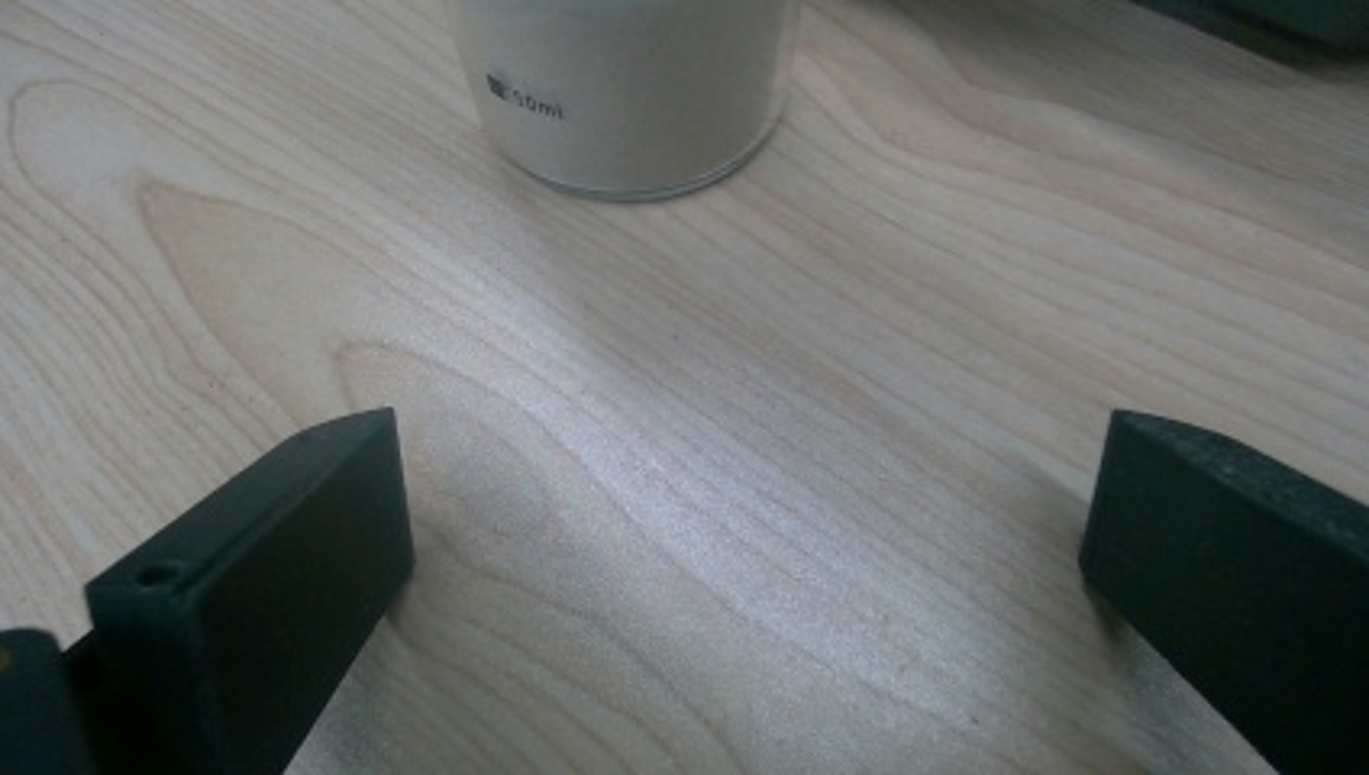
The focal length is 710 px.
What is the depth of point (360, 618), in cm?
7.0
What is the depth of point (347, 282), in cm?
10.9
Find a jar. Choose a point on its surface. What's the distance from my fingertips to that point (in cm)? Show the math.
Where the fingertips would meet: pixel (738, 429), depth ≈ 11.2 cm
Jar: pixel (624, 88), depth ≈ 9.4 cm
Forward = object depth - fingertip depth = 9.4 - 11.2 = -1.8 cm
Right of the fingertips ≈ -1.7 cm
Down from the fingertips ≈ -4.7 cm
Distance = sqrt(forward^2 + right^2 + down^2) = sqrt((-1.8)^2 + (-1.7)^2 + (-4.7)^2) = 5.3 cm
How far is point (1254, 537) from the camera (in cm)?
6.0
